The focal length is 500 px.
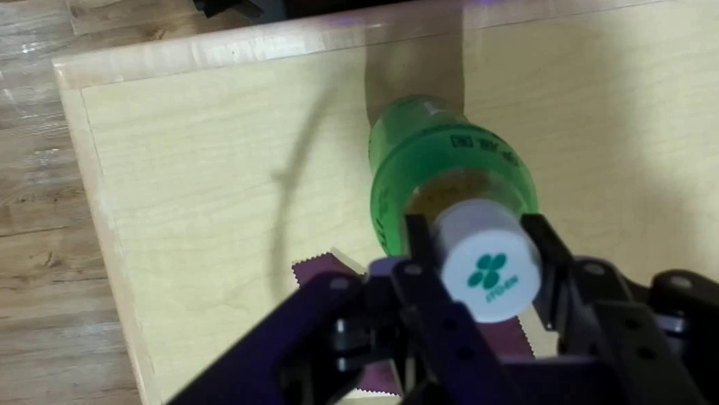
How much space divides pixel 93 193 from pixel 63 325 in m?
1.214

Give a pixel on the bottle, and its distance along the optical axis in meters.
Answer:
(452, 173), 0.176 meters

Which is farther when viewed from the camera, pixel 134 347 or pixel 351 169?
pixel 134 347

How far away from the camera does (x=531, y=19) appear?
0.330 meters

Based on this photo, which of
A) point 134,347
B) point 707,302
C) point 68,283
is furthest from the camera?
point 68,283

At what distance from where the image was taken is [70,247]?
53.33 inches

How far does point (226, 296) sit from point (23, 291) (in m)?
1.280

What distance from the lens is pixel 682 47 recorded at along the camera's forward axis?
323 millimetres

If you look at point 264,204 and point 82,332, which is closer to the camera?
point 264,204

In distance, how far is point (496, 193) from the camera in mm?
170

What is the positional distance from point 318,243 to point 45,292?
4.273ft

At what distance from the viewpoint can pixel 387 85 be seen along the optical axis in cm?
35.0

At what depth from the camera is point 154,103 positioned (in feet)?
1.228

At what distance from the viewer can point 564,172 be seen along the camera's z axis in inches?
13.75

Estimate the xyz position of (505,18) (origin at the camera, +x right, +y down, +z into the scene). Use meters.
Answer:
(0.098, -0.123, 0.332)

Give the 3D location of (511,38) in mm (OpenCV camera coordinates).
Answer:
(103, -110, 334)

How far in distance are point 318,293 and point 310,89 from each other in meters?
0.263

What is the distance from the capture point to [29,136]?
1.309m
